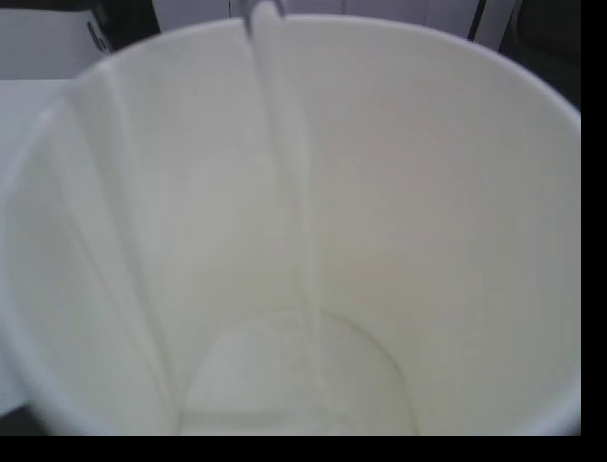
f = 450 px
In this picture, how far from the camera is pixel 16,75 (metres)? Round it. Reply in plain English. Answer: In this image, the depth of pixel 16,75 is roughly 0.60 m.
